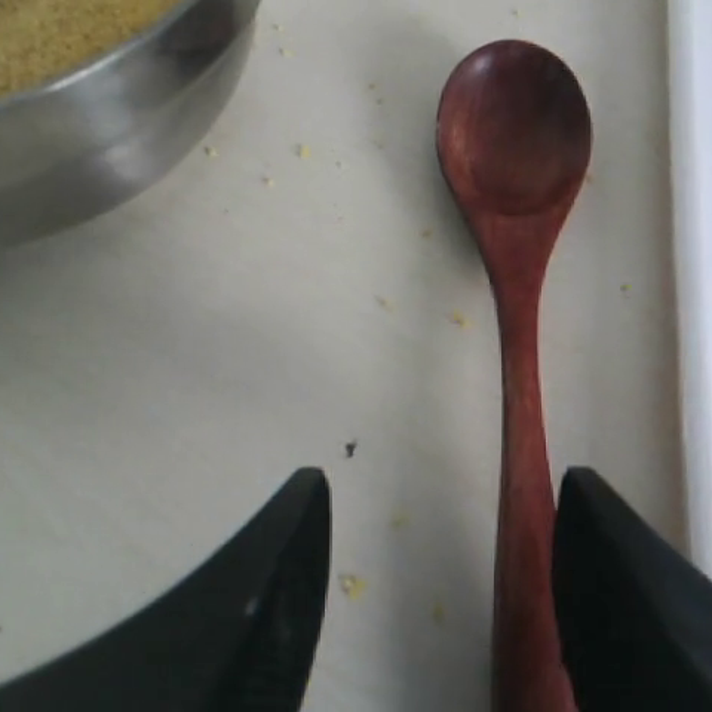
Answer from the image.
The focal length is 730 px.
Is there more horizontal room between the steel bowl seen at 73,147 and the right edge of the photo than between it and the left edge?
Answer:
Yes.
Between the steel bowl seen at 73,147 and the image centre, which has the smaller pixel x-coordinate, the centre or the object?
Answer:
The object.
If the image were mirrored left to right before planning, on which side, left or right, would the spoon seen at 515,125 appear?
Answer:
Left.
